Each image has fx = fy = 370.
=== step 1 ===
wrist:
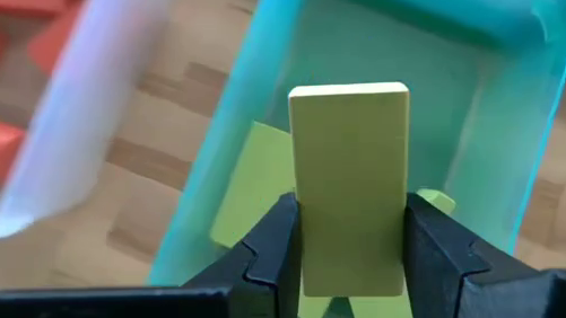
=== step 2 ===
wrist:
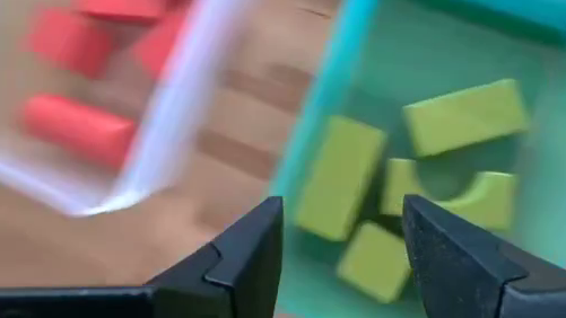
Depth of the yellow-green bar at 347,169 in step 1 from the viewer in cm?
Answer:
The yellow-green bar at 347,169 in step 1 lies at roughly 9.4 cm from the camera.
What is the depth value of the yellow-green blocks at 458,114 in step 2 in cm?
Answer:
Along the camera's viewing axis, the yellow-green blocks at 458,114 in step 2 is 18.7 cm out.
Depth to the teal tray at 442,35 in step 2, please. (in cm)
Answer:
The camera is separated from the teal tray at 442,35 in step 2 by 21.5 cm.
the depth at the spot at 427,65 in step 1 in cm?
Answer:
The spot at 427,65 in step 1 is at a depth of 20.6 cm.
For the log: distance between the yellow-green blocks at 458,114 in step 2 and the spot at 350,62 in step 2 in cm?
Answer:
The straight-line distance between the yellow-green blocks at 458,114 in step 2 and the spot at 350,62 in step 2 is 7.1 cm.
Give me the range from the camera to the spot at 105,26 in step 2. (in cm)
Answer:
Relative to the camera, the spot at 105,26 in step 2 sits at a depth of 24.8 cm.
